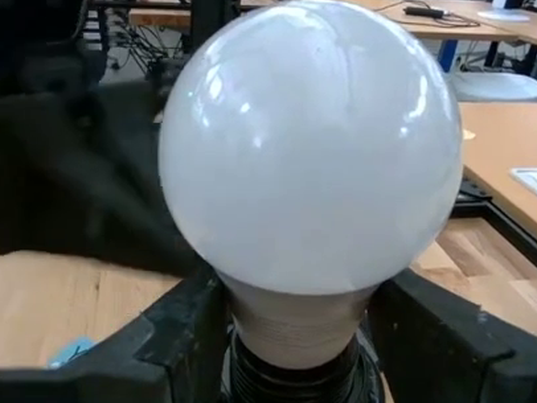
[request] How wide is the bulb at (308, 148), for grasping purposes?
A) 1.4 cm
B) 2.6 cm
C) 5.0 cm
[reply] C
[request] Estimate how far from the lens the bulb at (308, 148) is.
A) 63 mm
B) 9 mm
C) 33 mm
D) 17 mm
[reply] A
